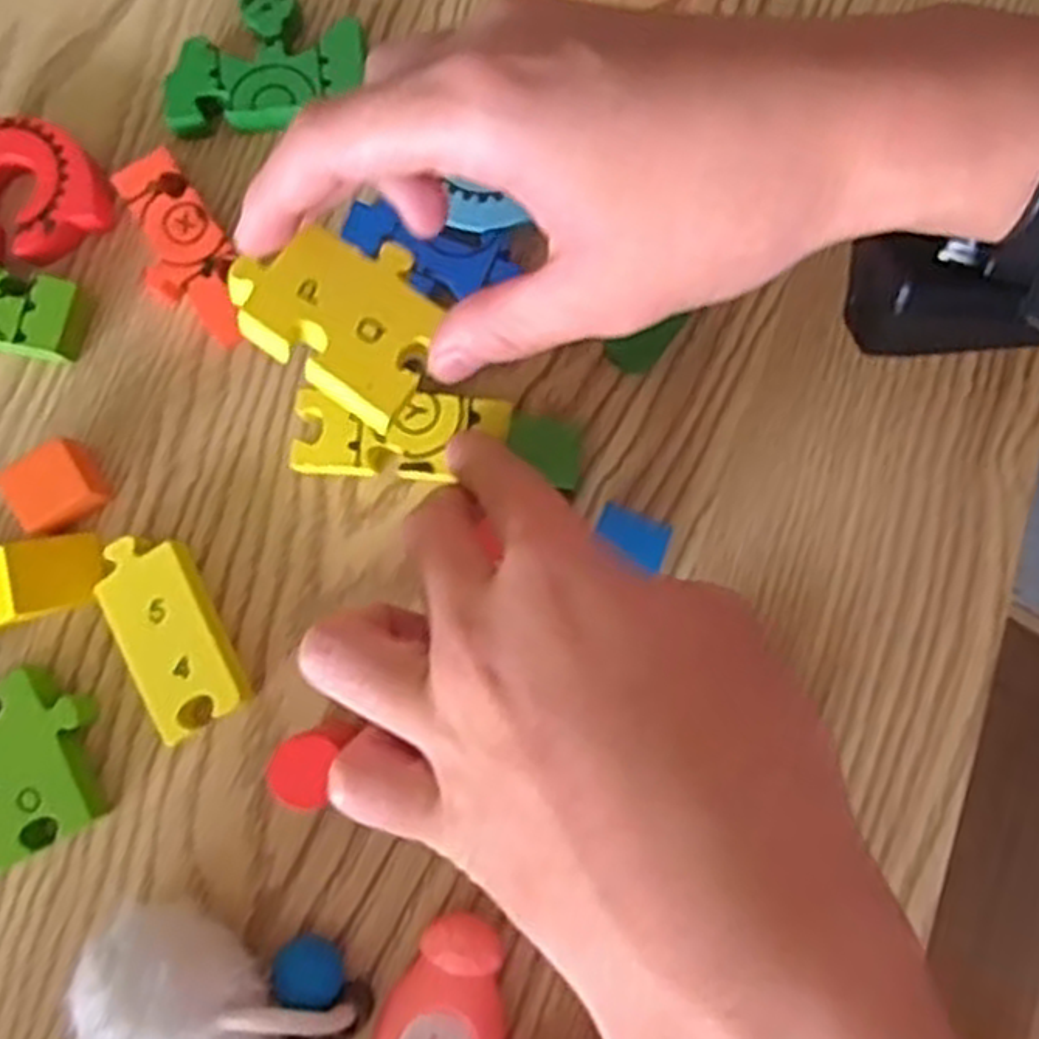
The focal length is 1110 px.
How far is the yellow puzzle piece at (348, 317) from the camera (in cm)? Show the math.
Endpoints: (235, 260), (419, 390)
Real size ≈ 5.9 cm
Size in the image = √((419 − 235)² + (390 − 260)²) = 225 px
Depth = focal length × real size / size in the image = 1110 × 5.9 / 225 = 29.1 cm
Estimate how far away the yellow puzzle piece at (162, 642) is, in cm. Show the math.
Endpoints: (124, 537), (210, 725)
Real size ≈ 5.9 cm
Size in the image = √((210 − 124)² + (725 − 537)²) = 207 px
Depth = focal length × real size / size in the image = 1110 × 5.9 / 207 = 31.6 cm
